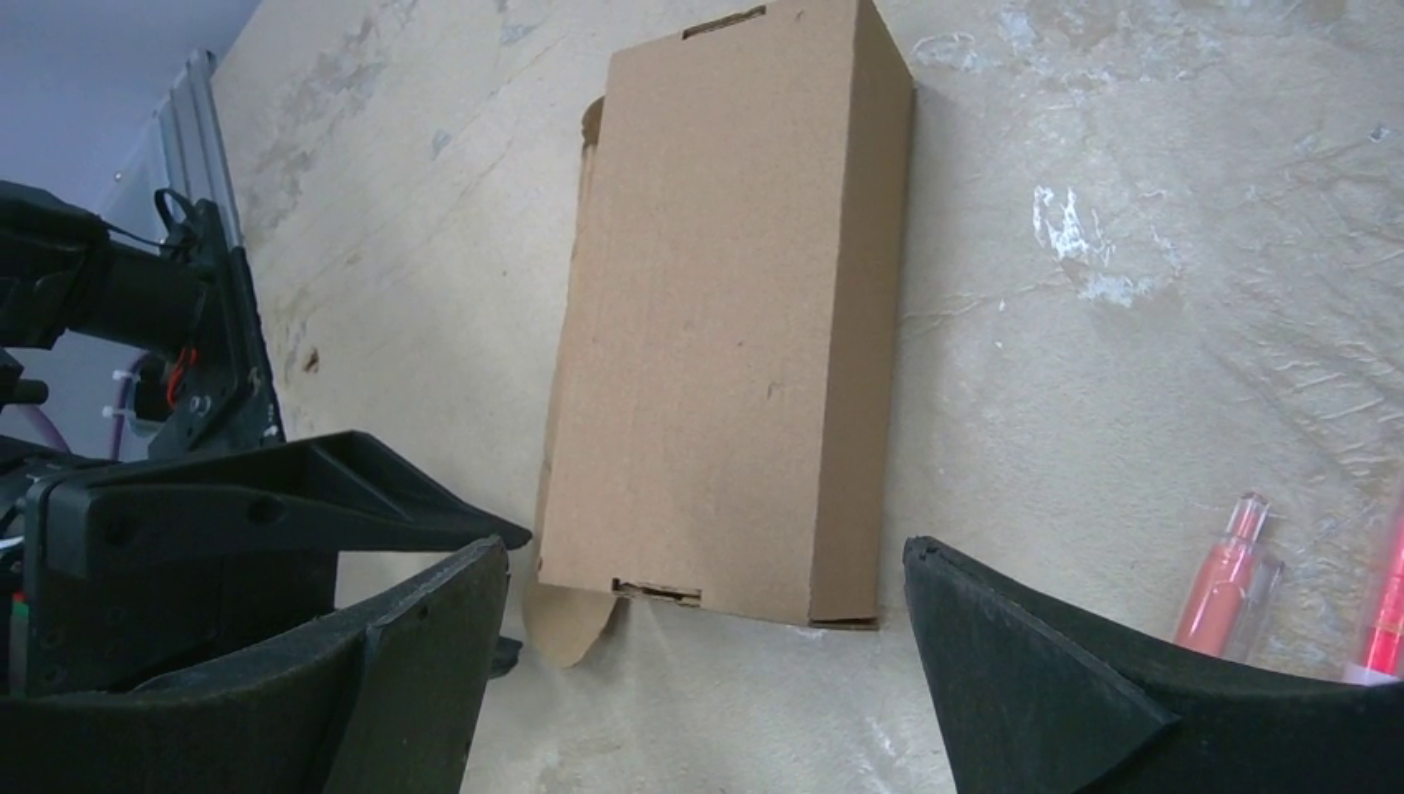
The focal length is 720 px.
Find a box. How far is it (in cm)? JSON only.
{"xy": [719, 422], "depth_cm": 19.4}
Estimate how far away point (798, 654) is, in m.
0.222
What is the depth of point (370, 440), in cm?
26.2
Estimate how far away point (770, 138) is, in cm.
20.5
